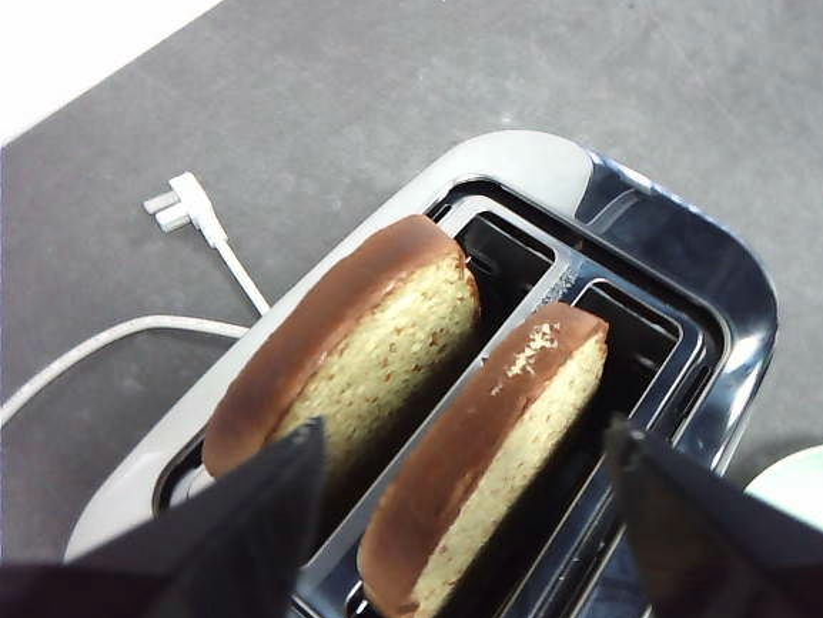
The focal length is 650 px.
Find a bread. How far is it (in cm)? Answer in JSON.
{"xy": [474, 463], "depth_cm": 15.1}
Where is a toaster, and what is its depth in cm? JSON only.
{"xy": [552, 223], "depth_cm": 24.6}
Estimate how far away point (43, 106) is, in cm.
50.0
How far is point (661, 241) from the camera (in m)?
0.243
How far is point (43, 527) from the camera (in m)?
0.371
